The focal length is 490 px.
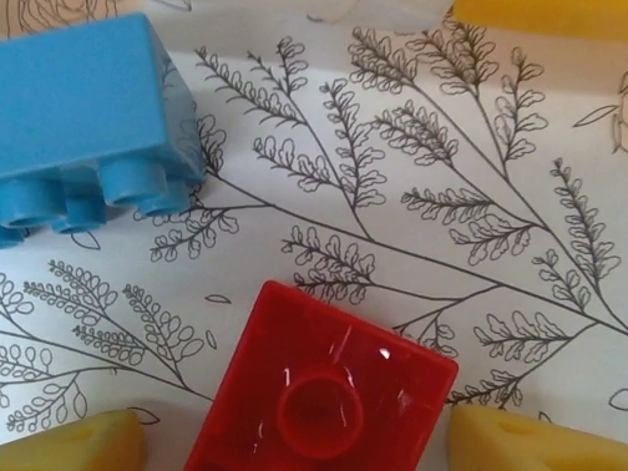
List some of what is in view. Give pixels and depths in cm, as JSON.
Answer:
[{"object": "red brick", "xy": [304, 428], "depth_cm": 7.8}]

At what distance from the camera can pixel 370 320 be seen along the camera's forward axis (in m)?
0.10

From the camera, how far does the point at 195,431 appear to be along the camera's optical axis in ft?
0.30

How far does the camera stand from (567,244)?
0.323ft

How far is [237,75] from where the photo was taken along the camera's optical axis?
0.10 m

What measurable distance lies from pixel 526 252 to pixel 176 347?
0.07 meters

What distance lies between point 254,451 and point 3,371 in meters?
0.05

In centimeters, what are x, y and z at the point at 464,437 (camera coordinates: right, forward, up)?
(2.6, 8.5, -3.5)

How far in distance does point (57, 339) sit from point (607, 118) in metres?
0.12

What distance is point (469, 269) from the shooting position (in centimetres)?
9.7

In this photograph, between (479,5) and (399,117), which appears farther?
(399,117)

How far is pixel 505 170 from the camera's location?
0.10m

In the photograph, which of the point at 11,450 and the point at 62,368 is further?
the point at 62,368

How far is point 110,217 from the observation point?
0.10 metres

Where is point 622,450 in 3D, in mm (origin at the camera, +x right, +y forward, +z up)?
(45, 72, -31)

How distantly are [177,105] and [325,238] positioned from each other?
3.7 cm

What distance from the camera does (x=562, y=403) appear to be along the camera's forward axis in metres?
0.10
